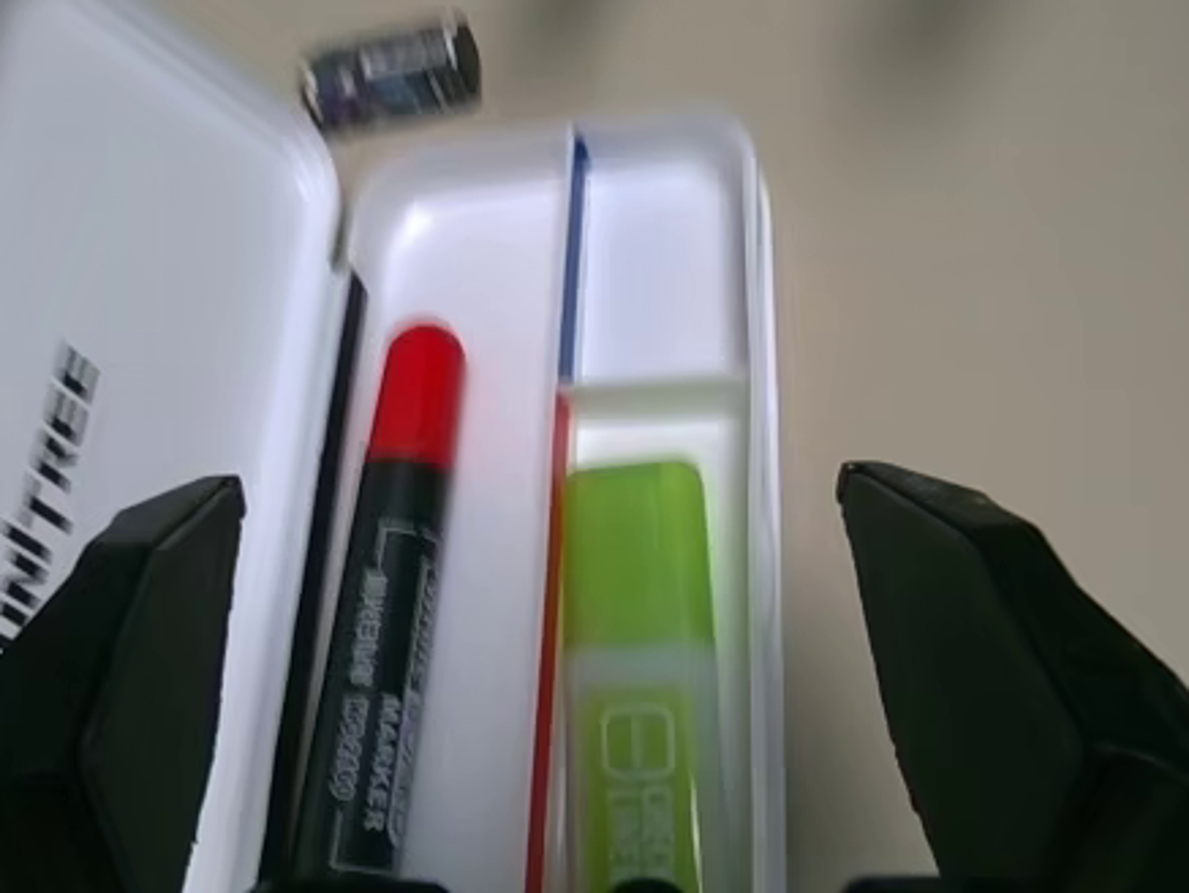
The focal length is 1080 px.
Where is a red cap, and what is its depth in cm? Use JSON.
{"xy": [423, 366], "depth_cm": 21.6}
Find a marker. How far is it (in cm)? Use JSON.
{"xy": [387, 597], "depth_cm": 19.4}
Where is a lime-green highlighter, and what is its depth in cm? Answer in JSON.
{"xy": [635, 597], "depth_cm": 18.6}
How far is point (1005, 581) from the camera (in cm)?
9.2
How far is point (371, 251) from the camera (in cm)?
24.0
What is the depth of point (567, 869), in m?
0.177
